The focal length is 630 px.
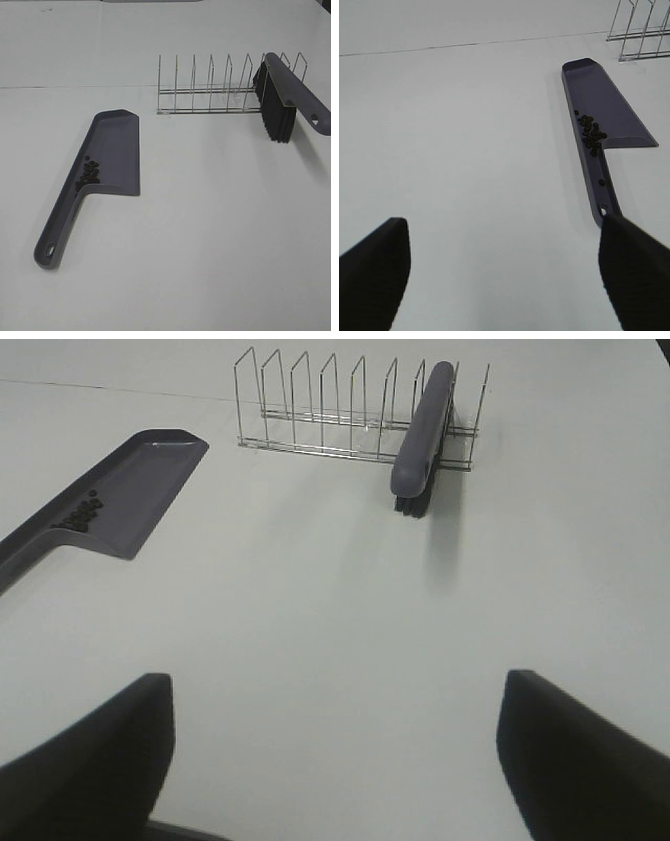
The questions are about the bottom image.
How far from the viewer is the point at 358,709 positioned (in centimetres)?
42.4

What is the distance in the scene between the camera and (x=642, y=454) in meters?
0.673

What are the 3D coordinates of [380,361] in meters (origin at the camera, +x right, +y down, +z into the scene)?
(0.067, -0.329, 0.899)

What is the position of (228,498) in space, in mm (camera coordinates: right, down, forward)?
(-102, -94, 620)

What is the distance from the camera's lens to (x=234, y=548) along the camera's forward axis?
55.7 centimetres

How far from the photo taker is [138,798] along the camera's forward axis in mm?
110

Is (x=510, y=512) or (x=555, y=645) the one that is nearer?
(x=555, y=645)

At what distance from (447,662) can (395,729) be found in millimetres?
71

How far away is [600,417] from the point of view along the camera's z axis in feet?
2.428

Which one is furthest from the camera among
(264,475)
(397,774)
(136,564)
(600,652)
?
(264,475)

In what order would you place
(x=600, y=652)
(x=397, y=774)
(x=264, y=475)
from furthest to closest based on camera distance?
(x=264, y=475), (x=600, y=652), (x=397, y=774)

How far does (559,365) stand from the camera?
86.0cm

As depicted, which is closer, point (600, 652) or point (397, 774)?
point (397, 774)

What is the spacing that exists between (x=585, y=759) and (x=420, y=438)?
0.443m

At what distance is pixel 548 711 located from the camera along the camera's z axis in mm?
112

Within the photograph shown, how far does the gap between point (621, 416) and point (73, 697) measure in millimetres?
661

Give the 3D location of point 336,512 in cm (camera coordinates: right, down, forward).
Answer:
(0.3, -7.8, 60.1)

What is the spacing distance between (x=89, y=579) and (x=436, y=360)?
0.596 m

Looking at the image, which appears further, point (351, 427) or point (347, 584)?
point (351, 427)

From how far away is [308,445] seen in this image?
0.707 m

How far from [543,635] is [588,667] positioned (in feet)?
0.128

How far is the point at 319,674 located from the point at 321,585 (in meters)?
0.097

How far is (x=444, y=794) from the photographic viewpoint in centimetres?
37.8
